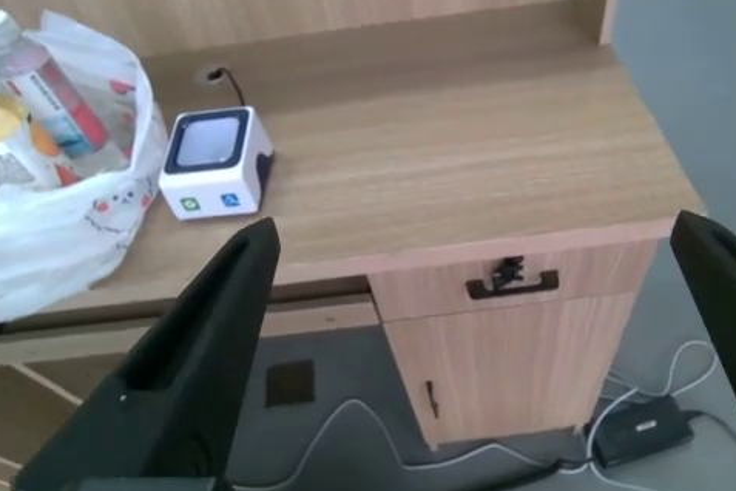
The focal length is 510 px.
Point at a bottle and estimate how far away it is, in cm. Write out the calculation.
Position in the image: (25, 67)
Edge pixels: (27, 107), (64, 74)
Span in pixels = sqrt((64 - 27)^2 + (107 - 74)^2) = 50 px
Actual span: about 4.9 cm
Distance from the camera = focal length * actual span / span in pixels = 510 * 4.9 / 50 = 50.0 cm
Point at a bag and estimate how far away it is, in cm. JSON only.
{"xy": [31, 243], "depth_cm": 44.9}
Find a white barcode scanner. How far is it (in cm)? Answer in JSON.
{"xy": [196, 182], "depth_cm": 48.9}
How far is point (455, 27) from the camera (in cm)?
68.1
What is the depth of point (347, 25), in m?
0.68
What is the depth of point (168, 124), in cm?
58.9
